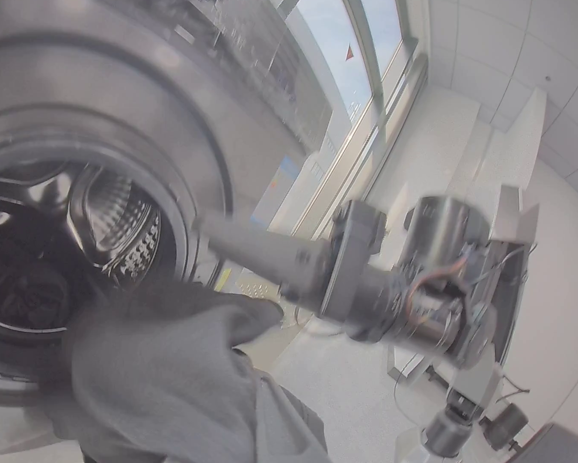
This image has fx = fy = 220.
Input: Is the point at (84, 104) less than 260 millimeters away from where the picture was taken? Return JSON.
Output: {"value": true}
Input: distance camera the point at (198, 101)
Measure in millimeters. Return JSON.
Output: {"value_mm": 175}
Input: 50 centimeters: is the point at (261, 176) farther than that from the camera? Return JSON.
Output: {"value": false}
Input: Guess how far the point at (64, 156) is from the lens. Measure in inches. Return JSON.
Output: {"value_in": 4.2}
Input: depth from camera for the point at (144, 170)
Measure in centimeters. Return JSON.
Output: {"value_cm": 17.0}
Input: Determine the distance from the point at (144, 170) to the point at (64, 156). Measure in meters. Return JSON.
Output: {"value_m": 0.071}
